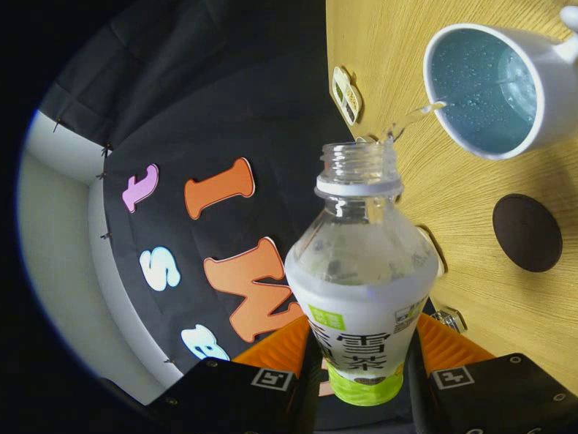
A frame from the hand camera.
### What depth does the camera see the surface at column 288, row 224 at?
about 775 mm

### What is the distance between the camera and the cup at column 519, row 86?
about 101 mm

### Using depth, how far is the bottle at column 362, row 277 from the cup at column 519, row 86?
about 224 mm

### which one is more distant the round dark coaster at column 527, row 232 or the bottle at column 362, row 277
the round dark coaster

